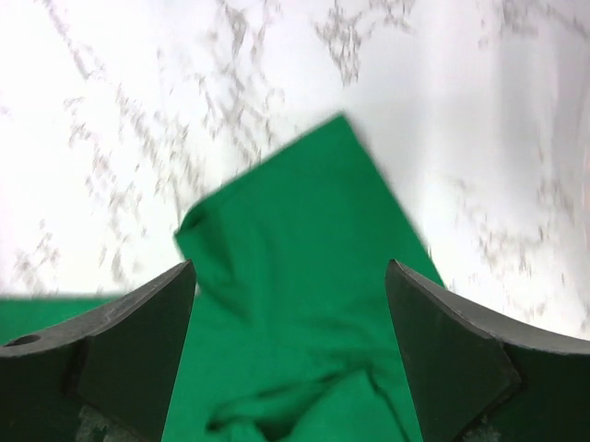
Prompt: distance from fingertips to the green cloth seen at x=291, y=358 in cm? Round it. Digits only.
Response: 17

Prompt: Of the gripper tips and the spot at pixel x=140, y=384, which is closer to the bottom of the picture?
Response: the spot at pixel x=140, y=384

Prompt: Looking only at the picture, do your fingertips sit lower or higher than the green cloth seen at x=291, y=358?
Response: higher

